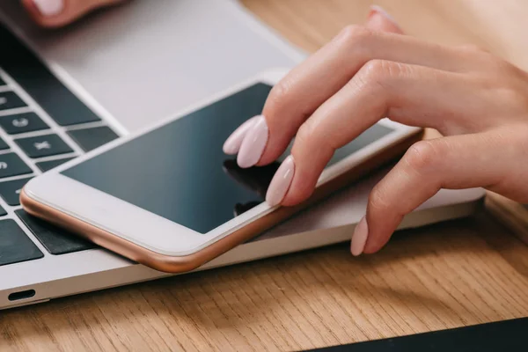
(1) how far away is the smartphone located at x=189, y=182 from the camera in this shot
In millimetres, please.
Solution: 361 millimetres
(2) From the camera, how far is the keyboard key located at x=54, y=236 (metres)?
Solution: 0.341 metres
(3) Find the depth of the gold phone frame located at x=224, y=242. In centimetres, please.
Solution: 33.6 centimetres
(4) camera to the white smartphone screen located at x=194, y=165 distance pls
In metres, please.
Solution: 0.371 metres
